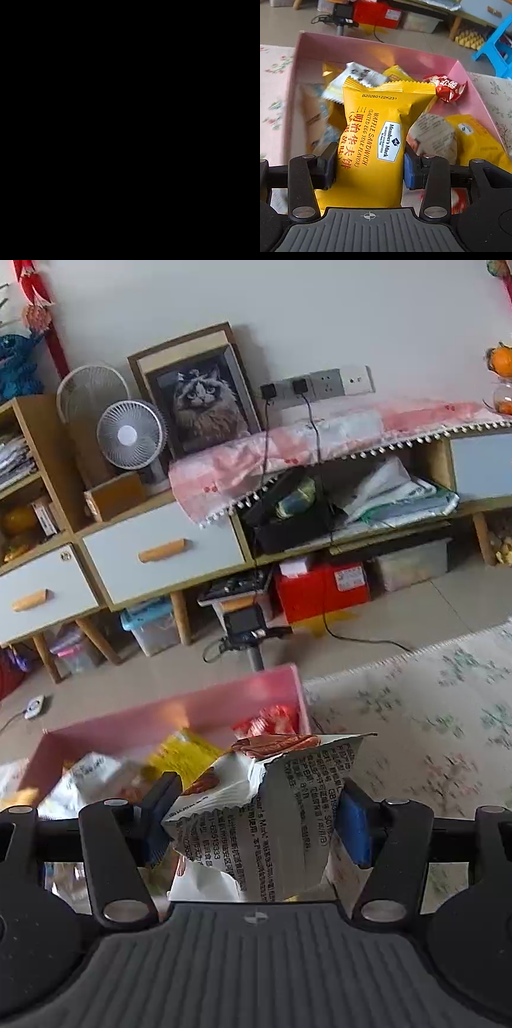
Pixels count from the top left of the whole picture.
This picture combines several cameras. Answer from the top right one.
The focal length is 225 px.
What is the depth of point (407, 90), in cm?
14.9
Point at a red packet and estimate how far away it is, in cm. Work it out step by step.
Pixel: (448, 89)
Endpoints: (440, 99), (446, 76)
Span in pixels = sqrt((446 - 440)**2 + (99 - 76)**2) = 24 px
Physical span ~ 3.5 cm
Depth = focal length * physical span / span in pixels = 225 * 3.5 / 24 = 32.8 cm
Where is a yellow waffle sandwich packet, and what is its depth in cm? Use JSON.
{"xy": [379, 125], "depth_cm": 13.0}
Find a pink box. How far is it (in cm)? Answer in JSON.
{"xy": [304, 65], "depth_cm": 28.2}
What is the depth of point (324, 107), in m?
0.23
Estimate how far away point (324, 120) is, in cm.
21.6
